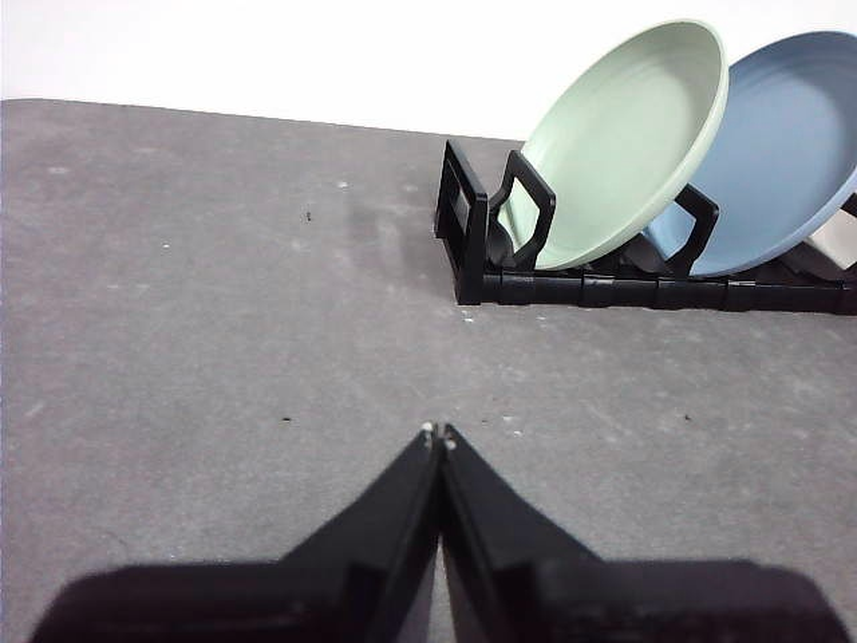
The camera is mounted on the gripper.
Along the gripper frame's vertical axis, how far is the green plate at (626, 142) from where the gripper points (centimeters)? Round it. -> You'd move 4 cm up.
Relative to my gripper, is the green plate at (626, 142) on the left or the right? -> For the green plate at (626, 142), it's right.
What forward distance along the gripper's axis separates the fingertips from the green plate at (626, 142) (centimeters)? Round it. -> Something like 36 cm.
